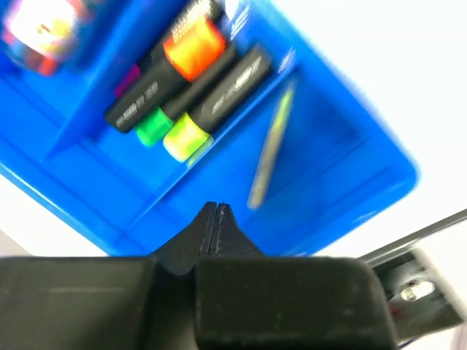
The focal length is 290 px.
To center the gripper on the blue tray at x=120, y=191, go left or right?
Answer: left
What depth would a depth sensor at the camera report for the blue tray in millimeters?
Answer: 251
